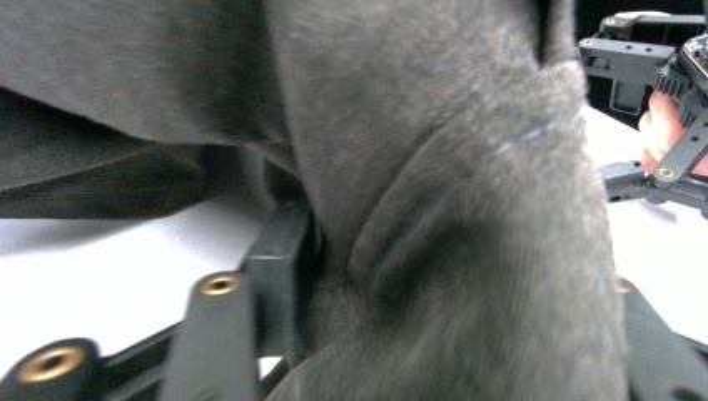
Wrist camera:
The distance between the lens and pixel 194,218 is 15.1 cm.
From the viewpoint of this photo, pixel 114,244 is 13.3 cm away.
Pixel 194,184 appears at a camera distance of 15.4 cm.
Pixel 635,194 is at a depth of 18.6 cm.
Measured from the camera, pixel 152,328 is 11.8 cm away.
